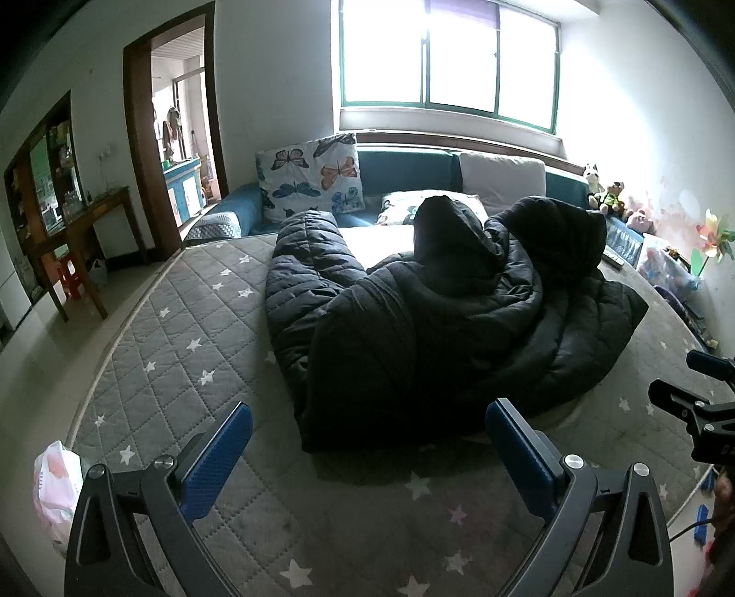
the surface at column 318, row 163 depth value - 1.36 m
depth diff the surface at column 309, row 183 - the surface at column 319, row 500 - 1.20 m
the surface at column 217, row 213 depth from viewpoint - 1.05 m
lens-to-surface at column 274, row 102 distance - 1.29 m
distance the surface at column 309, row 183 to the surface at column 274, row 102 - 0.66 m
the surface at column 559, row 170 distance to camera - 1.48 m
